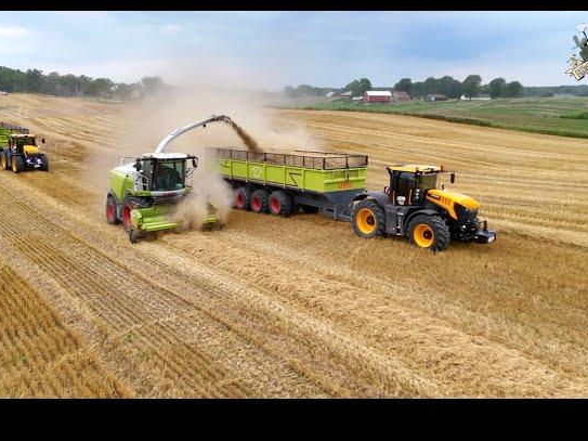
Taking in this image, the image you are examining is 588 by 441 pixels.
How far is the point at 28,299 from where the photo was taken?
30.8 feet

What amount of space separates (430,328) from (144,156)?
30.3 ft

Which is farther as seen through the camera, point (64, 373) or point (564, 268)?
point (564, 268)

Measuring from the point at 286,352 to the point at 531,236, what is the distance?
30.6ft

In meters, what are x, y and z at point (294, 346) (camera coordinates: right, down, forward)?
(0.00, 1.92, 7.64)

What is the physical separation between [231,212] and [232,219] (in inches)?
40.9

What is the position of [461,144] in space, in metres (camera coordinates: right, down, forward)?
(11.54, -5.21, 33.73)

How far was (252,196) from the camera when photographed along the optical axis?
17.0 m

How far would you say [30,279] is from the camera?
34.3 ft

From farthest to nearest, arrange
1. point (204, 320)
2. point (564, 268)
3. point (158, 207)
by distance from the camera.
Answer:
point (158, 207), point (564, 268), point (204, 320)

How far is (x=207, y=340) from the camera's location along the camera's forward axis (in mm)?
7829

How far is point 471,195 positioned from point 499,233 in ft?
17.6

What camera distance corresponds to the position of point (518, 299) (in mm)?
9379

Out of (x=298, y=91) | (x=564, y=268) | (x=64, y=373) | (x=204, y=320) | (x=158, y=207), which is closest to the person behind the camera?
(x=64, y=373)

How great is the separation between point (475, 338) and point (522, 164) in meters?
21.8

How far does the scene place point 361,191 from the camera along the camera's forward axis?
614 inches

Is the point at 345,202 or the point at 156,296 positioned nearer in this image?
the point at 156,296

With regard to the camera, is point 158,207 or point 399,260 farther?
point 158,207

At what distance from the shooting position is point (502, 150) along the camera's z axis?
104ft

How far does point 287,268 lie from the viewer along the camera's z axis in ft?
36.3

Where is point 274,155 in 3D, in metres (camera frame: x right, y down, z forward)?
(-0.65, -2.17, 16.41)

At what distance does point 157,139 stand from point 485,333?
728 inches

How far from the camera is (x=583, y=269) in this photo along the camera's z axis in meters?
11.1
